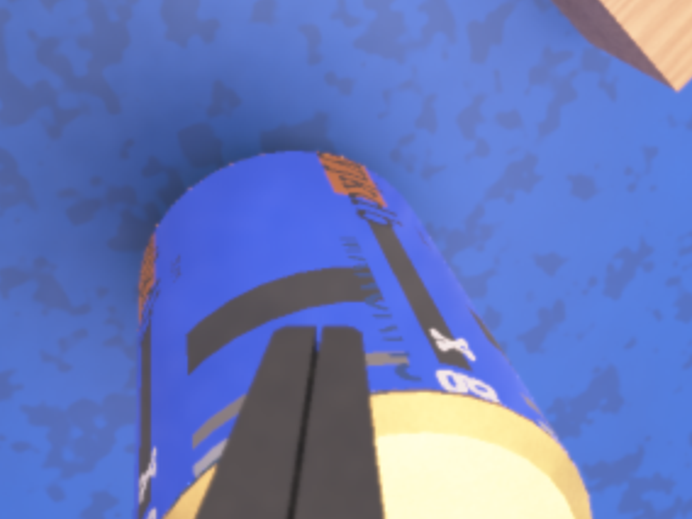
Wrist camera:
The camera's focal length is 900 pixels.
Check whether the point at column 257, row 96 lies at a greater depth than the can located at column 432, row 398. Yes
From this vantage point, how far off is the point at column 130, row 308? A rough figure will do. ~23 centimeters
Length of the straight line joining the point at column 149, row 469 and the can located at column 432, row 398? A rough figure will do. ~5 centimeters
